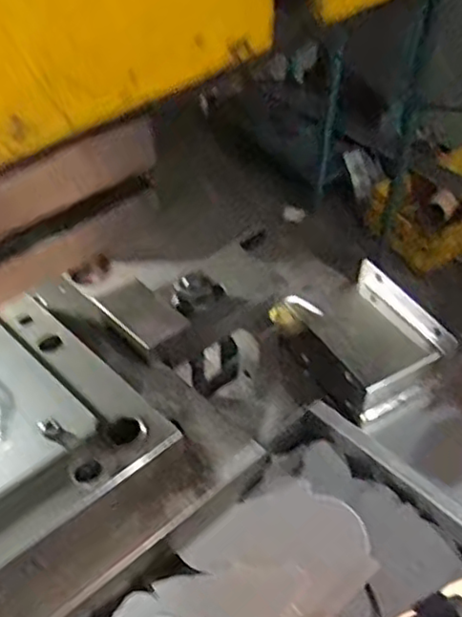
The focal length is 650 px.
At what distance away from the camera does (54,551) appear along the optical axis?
43.3 centimetres

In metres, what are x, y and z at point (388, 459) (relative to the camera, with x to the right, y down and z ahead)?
(0.154, 0.150, 0.615)

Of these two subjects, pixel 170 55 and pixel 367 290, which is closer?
pixel 170 55

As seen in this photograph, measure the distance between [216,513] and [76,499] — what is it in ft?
0.46

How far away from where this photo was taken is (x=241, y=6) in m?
0.19

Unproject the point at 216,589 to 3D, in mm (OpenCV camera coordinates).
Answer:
(-12, 224, 486)

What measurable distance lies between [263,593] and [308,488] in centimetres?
10.0

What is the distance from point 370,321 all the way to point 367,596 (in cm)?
39.8

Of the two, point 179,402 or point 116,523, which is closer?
point 116,523

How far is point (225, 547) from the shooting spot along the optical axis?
1.676 ft

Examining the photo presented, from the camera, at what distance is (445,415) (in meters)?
0.74

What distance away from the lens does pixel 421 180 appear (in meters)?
2.58

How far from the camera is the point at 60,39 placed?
16.0 centimetres

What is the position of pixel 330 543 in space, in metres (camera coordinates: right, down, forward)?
(0.085, 0.202, 0.526)

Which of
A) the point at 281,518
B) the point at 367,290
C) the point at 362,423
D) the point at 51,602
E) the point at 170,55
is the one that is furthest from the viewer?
the point at 367,290

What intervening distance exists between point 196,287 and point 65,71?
1.551 ft

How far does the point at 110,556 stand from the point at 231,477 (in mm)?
113

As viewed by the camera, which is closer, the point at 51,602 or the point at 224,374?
the point at 51,602

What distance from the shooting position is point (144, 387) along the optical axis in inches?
22.16

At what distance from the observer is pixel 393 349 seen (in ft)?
2.64

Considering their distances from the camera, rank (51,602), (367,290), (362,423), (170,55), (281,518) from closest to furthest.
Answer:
(170,55)
(51,602)
(281,518)
(362,423)
(367,290)

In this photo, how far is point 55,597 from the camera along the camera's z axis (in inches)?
17.30

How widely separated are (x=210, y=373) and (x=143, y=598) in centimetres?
35.2
